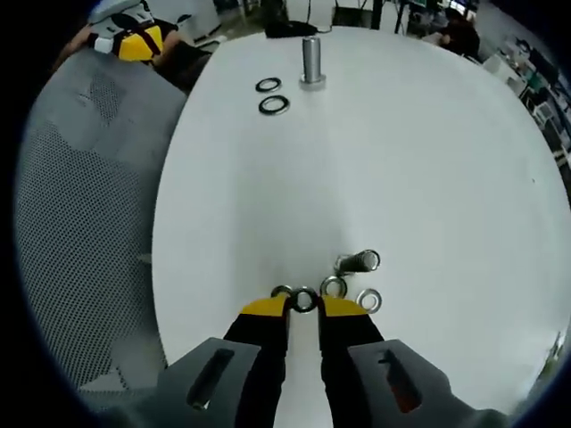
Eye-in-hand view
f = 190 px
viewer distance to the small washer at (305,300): 125 mm
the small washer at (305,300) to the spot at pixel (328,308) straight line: 37 mm
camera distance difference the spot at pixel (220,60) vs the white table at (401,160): 104 mm
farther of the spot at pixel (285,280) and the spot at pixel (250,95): The spot at pixel (250,95)
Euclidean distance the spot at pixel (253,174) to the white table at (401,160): 138 mm
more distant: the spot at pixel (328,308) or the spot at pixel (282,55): The spot at pixel (282,55)
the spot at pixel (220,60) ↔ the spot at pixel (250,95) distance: 191 mm
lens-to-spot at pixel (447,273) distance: 119 mm
